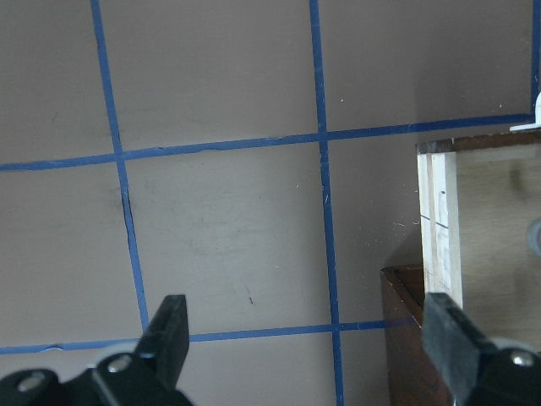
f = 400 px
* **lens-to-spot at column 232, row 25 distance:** 435 mm
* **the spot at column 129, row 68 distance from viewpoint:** 446 mm
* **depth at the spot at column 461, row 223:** 341 mm
